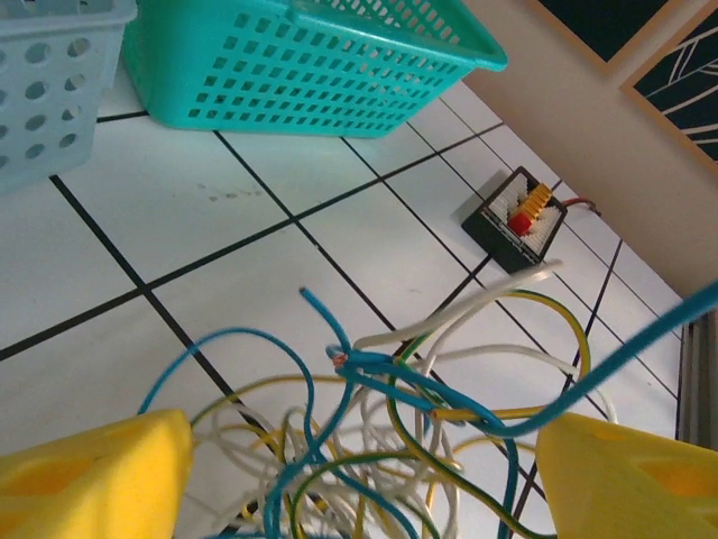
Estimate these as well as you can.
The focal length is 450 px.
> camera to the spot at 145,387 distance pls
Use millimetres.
Its depth is about 173 mm.
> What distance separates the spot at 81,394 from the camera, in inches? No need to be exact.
Looks like 6 in.
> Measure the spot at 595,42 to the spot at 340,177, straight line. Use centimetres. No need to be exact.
Somewhere around 42 cm.
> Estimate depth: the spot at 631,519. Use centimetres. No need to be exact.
It's roughly 6 cm from the lens.
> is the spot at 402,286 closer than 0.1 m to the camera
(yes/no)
no
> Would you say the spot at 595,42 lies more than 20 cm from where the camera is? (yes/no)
yes
